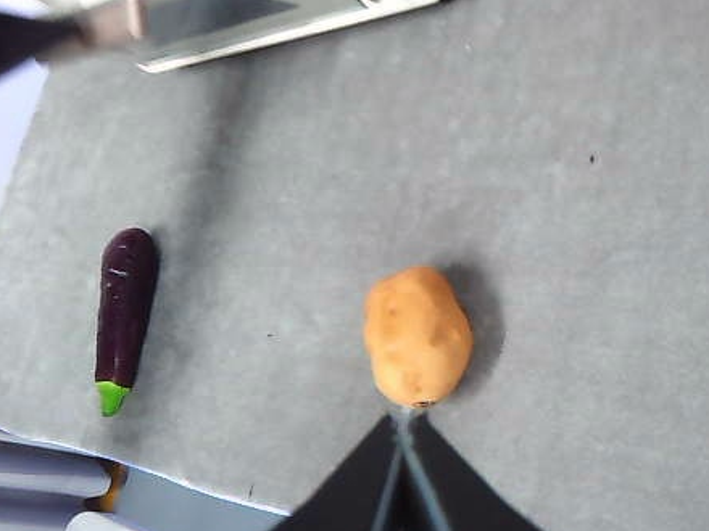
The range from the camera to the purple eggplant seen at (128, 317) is 64 cm.
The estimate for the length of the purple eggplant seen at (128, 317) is 16 cm.
